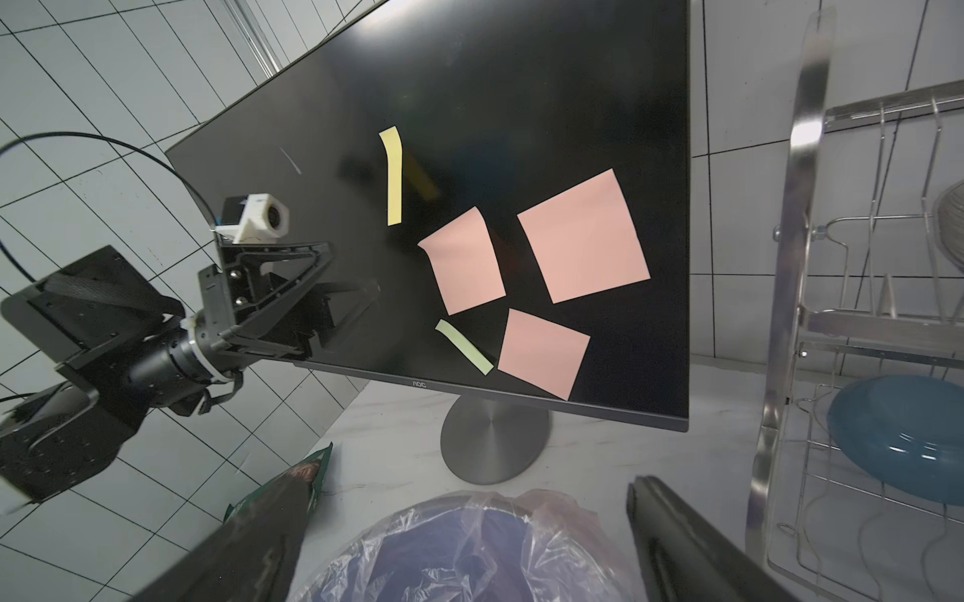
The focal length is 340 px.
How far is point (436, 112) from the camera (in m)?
0.27
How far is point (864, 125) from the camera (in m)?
0.31
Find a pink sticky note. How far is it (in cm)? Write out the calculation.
Location: (580, 231)
Edges: (564, 191), (604, 289)
Size in the image = √((604 - 564)² + (289 - 191)²) = 106 px
True size ≈ 8.0 cm
Distance from the camera = focal length · true size / size in the image = 340 · 8.0 / 106 = 25.7 cm
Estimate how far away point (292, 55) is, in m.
0.71
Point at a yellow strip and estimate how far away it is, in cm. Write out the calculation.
Location: (443, 327)
Edges: (438, 322), (490, 370)
Size in the image = √((490 - 438)² + (370 - 322)²) = 71 px
True size ≈ 7.8 cm
Distance from the camera = focal length · true size / size in the image = 340 · 7.8 / 71 = 37.4 cm
